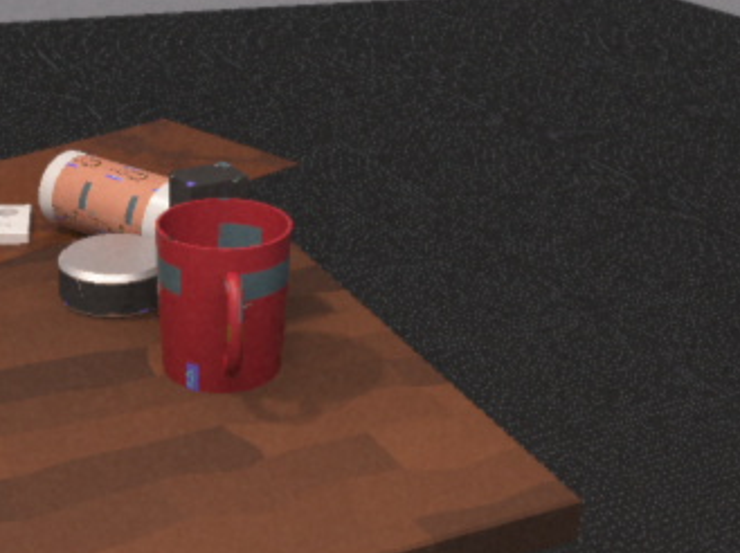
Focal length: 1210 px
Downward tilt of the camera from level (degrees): 24
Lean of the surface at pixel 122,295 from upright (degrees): 0
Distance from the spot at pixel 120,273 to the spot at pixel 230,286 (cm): 16.0
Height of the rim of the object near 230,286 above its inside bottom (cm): 9.8
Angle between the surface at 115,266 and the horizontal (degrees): 2
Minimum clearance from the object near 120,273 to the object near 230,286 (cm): 4.7
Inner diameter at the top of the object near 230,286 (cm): 8.4
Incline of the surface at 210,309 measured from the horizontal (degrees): 88
